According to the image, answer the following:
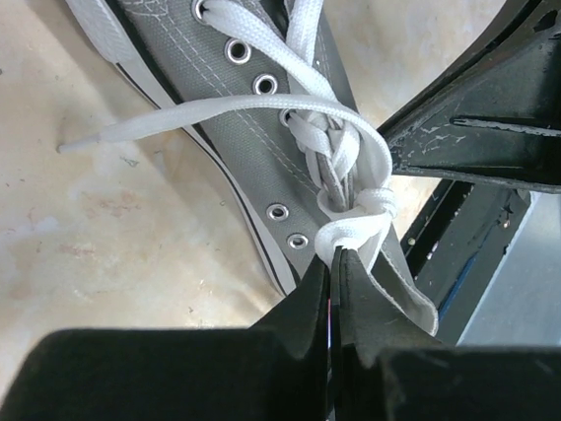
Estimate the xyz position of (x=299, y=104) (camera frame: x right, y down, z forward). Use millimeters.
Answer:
(7, -35, 141)

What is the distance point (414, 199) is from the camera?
30.7 centimetres

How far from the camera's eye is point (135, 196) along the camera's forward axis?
0.181 metres

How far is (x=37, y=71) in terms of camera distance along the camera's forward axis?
0.498ft

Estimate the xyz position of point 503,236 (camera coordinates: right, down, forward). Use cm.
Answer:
(22.7, 2.6, 40.9)

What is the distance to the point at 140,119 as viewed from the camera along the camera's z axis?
0.491ft

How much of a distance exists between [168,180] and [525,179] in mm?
149

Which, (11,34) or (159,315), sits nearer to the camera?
(11,34)

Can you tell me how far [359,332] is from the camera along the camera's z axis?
0.257ft

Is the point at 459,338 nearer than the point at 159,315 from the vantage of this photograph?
No

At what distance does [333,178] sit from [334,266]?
3.8 cm

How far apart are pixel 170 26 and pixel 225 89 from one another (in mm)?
25

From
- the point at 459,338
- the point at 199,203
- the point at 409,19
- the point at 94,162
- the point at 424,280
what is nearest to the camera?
the point at 94,162

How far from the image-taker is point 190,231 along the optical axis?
200mm

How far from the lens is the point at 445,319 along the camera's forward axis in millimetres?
368

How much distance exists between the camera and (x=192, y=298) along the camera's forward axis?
8.21 inches

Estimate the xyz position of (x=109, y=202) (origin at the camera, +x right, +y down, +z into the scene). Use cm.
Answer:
(-6.5, -0.3, 17.6)

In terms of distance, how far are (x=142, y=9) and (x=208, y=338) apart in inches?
4.86

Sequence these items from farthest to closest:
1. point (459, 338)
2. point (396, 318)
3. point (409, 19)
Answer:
point (459, 338)
point (409, 19)
point (396, 318)

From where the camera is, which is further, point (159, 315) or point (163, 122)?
point (159, 315)

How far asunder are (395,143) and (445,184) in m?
0.200

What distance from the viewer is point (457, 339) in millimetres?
393

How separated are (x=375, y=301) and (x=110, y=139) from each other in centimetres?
11.7
